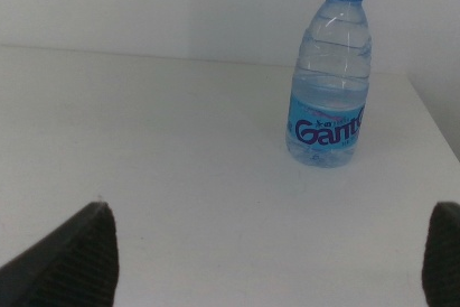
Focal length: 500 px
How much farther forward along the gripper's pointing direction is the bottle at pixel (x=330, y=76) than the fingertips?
Approximately 29.0 cm
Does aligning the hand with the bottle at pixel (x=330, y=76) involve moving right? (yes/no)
Yes
